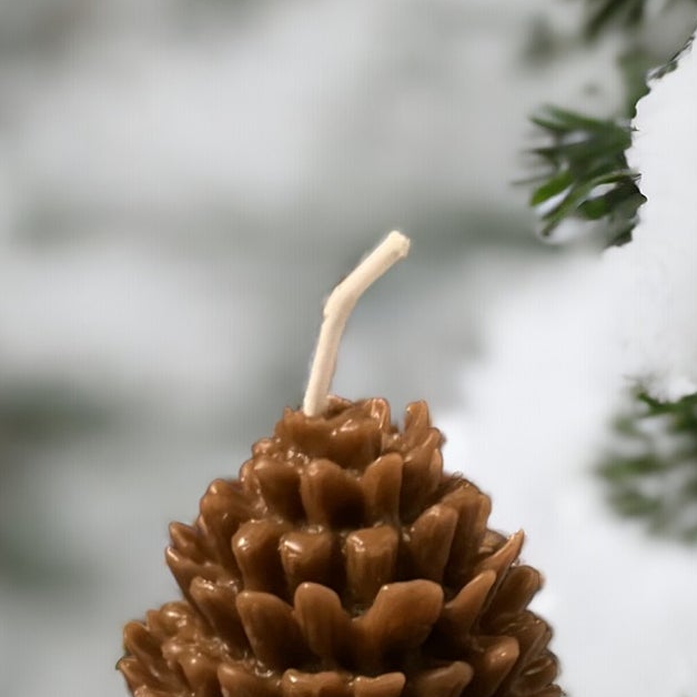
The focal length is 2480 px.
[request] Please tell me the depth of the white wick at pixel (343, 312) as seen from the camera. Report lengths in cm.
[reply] 31.5 cm.
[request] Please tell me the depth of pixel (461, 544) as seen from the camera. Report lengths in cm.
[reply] 30.3 cm.
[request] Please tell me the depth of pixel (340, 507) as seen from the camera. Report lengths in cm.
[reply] 29.9 cm.
